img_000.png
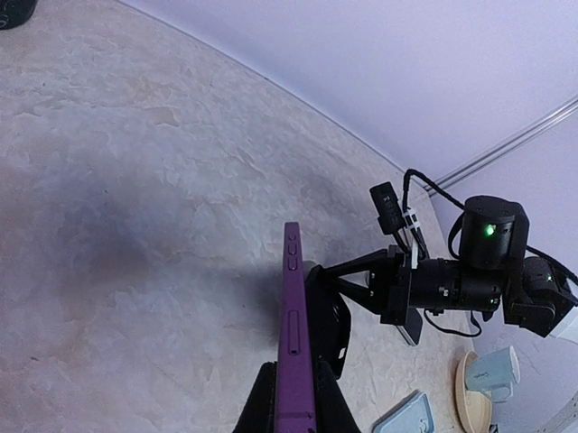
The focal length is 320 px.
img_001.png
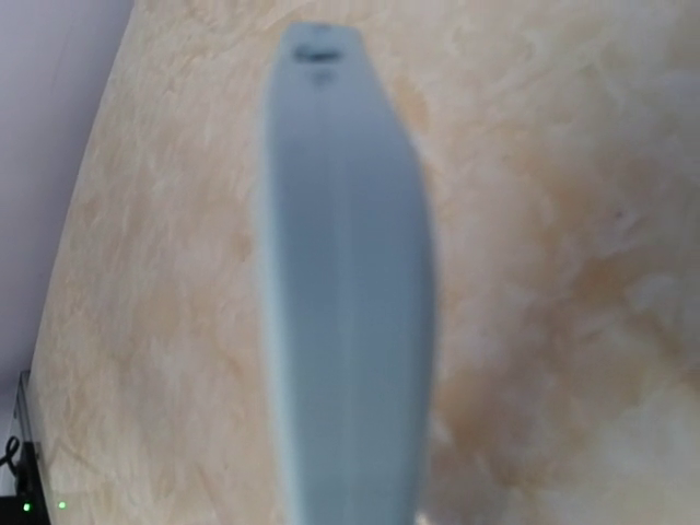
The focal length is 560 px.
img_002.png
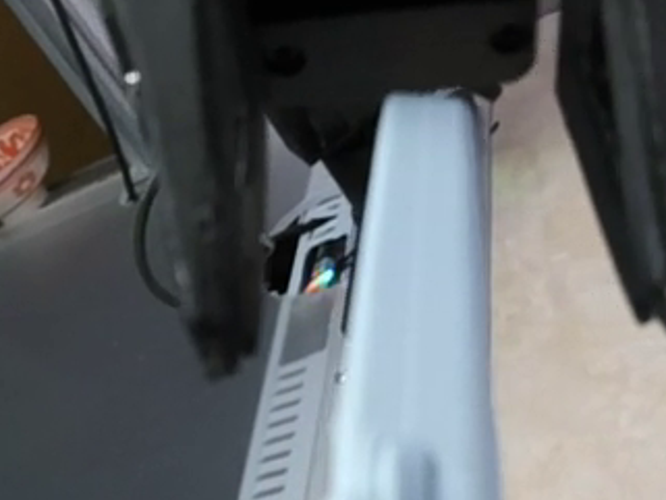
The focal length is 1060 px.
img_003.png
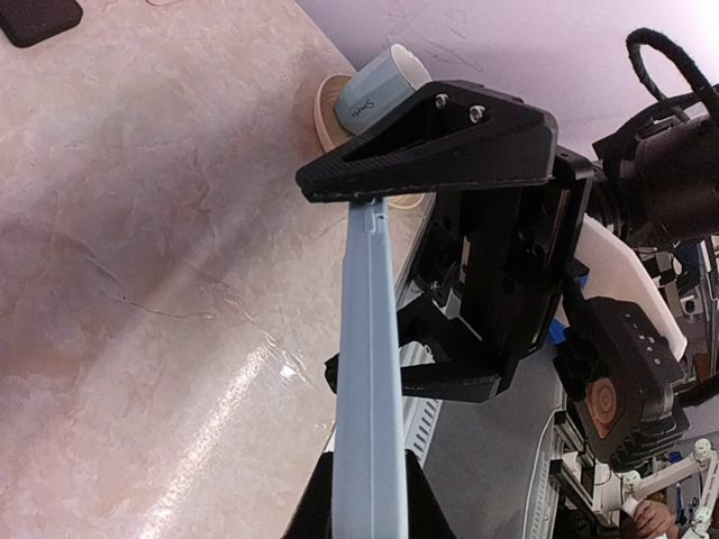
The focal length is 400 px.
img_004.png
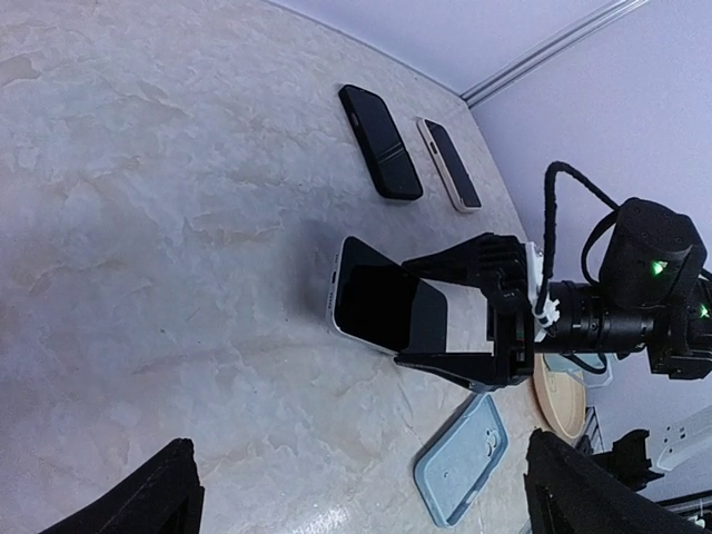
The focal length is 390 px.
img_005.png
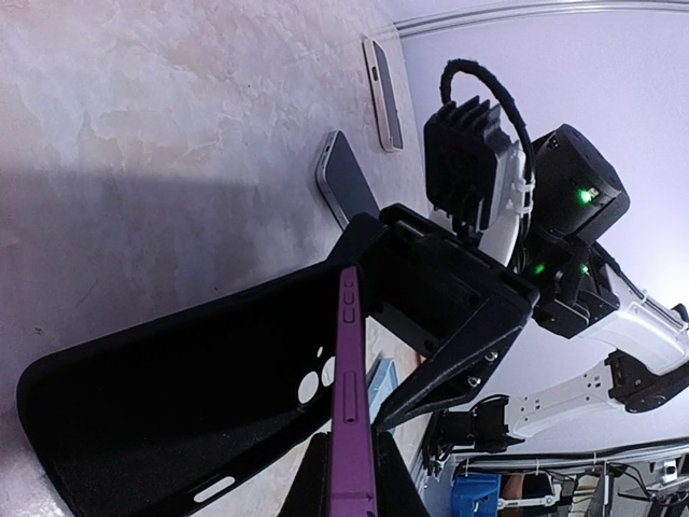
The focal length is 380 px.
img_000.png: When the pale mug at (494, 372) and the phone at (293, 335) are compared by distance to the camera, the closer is the phone.
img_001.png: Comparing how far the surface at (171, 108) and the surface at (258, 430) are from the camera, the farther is the surface at (171, 108).
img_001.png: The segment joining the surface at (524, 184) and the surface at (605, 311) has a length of 1.8 inches.
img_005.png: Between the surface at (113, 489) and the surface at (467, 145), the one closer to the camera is the surface at (113, 489).
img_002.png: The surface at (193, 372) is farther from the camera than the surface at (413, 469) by 20.8 inches.
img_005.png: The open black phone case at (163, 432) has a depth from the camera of 4.3 inches.
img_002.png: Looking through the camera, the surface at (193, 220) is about 4.6 inches away.
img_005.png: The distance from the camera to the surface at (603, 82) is 23.3 inches.
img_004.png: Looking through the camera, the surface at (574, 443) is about 22.1 inches away.
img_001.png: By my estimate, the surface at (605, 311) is 5.3 inches from the camera.
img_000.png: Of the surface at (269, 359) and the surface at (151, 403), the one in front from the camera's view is the surface at (151, 403).
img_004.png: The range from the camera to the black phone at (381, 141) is 16.8 inches.
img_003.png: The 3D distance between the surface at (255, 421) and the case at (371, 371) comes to 9.4 inches.
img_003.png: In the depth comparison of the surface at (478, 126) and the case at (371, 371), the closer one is the case at (371, 371).
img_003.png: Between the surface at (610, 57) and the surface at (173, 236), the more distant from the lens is the surface at (610, 57).
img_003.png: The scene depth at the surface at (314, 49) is 19.7 inches.
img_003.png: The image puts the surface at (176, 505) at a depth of 8.3 inches.
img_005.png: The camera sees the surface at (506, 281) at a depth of 7.1 inches.
